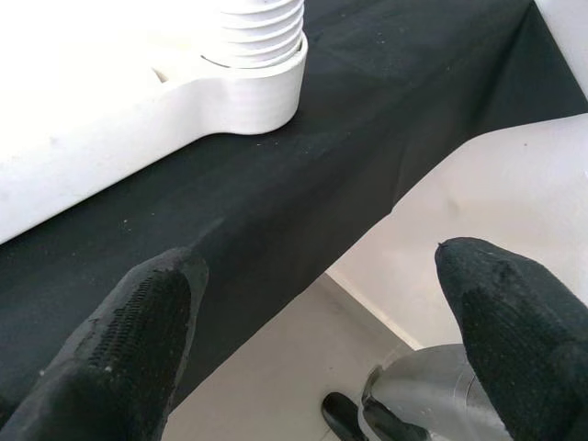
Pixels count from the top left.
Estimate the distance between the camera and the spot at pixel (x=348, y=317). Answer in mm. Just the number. 922
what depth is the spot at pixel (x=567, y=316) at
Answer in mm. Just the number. 64
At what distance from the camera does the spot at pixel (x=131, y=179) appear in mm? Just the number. 202
